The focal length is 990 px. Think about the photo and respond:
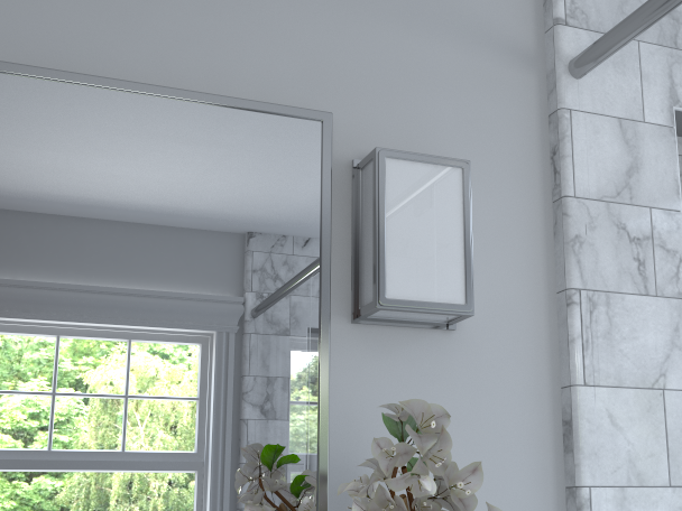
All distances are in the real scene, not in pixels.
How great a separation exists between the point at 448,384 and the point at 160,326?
18.0 inches

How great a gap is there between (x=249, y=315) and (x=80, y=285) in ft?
0.78

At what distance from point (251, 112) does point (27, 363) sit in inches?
19.4

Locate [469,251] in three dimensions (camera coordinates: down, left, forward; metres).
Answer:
(-0.01, -0.20, 1.53)

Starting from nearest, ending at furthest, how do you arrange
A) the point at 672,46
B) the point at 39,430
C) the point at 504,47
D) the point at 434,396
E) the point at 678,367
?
the point at 39,430, the point at 434,396, the point at 504,47, the point at 678,367, the point at 672,46

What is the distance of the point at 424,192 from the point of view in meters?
1.53

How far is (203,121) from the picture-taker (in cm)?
151

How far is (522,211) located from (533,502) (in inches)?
19.2

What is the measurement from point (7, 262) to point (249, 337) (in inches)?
13.4

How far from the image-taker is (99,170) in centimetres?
144

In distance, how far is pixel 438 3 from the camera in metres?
1.73

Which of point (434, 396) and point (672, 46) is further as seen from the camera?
point (672, 46)

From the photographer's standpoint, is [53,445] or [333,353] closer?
[53,445]

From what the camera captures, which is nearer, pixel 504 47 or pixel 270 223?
pixel 270 223

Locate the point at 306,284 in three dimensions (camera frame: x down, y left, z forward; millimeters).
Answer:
(43, 50, 1497)

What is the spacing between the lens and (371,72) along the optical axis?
1.65 m

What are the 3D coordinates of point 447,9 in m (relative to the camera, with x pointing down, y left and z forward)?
(-0.43, -0.19, 1.74)

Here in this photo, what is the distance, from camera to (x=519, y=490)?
61.3 inches

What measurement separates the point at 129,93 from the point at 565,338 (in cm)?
79

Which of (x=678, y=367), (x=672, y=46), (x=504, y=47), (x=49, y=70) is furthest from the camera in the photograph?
(x=672, y=46)

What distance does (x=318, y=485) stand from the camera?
1424 mm

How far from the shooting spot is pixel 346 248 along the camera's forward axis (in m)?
1.56

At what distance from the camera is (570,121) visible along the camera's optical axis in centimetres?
172
